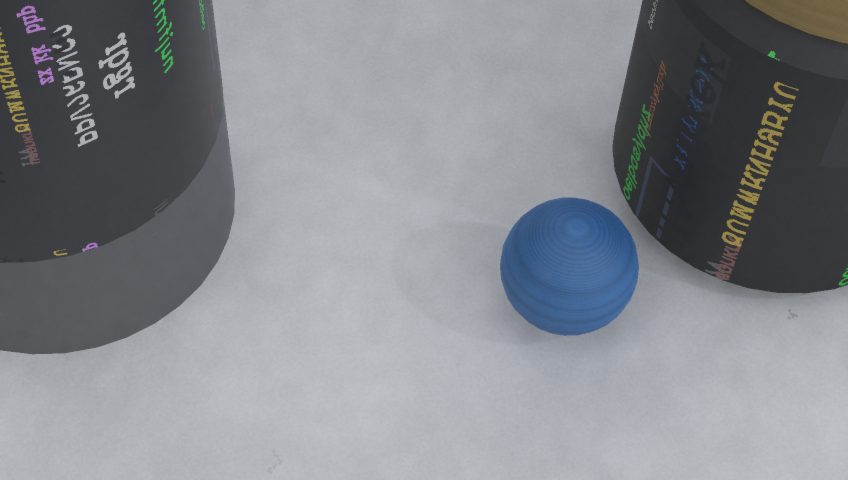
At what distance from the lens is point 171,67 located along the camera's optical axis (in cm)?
30.8

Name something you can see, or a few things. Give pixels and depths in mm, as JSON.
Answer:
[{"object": "ball", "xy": [569, 266], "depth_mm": 343}]

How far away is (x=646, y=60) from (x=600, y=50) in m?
0.073

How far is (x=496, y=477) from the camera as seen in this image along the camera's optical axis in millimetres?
346

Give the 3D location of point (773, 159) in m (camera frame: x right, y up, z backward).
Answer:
(0.077, 0.018, -0.330)

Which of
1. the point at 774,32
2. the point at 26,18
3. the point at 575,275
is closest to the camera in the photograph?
the point at 26,18

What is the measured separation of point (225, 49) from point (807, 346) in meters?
0.176

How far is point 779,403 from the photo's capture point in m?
0.359

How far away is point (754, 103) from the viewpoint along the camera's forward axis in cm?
32.0

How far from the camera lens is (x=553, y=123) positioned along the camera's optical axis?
40.6cm

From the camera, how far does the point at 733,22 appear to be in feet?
1.017

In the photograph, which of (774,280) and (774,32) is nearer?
(774,32)

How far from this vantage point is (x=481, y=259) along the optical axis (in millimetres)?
380

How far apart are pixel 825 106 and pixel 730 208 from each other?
0.145ft

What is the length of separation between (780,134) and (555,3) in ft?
0.405

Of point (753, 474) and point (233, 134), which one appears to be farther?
point (233, 134)

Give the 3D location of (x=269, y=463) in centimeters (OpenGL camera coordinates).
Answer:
(-3.6, -5.2, -34.6)

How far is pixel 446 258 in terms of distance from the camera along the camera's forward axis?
1.246ft
